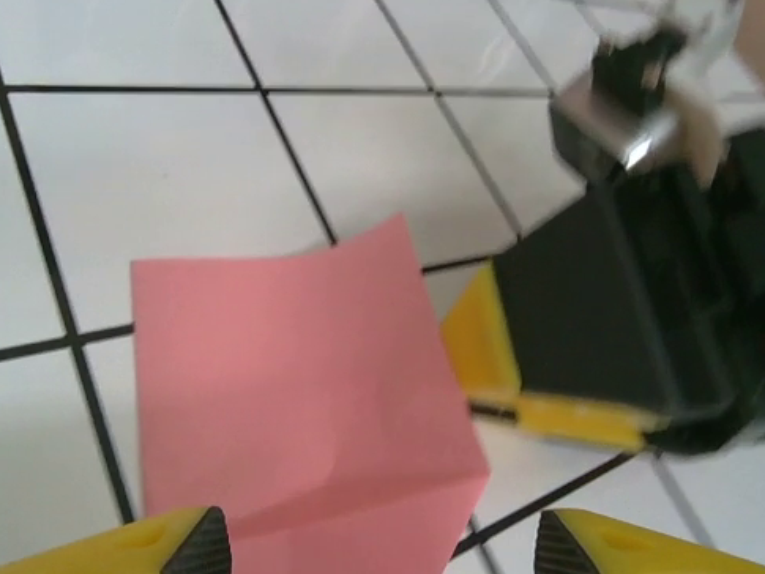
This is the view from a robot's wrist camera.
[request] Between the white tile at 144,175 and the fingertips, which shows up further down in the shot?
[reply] The fingertips are further down in the shot.
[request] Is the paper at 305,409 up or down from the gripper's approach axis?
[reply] Go down.
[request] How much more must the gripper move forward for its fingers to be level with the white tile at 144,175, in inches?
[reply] Around 6 in forward.
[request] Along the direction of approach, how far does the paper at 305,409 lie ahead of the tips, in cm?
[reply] I'd say 10 cm.
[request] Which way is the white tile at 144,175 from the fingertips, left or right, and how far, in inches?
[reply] About 3 in to the left, I think.
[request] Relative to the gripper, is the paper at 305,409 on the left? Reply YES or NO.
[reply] YES.
